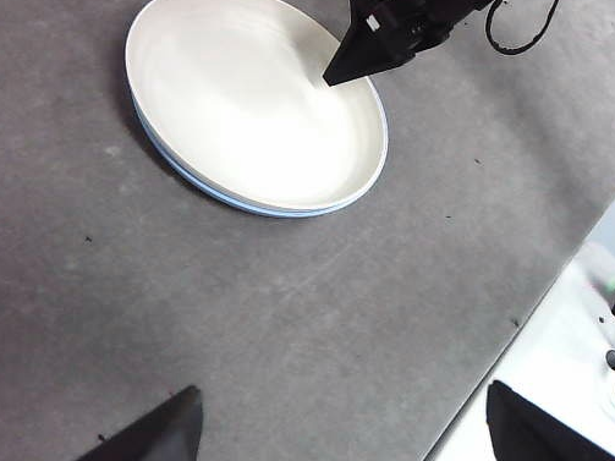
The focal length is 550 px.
Before I do anything, I need to know how wide the blue plate is.
[1] 21.2 cm
[2] 14.2 cm
-> 1
Estimate depth: the blue plate.
[1] 38.3 cm
[2] 8.4 cm
[3] 3.9 cm
[4] 17.9 cm
-> 1
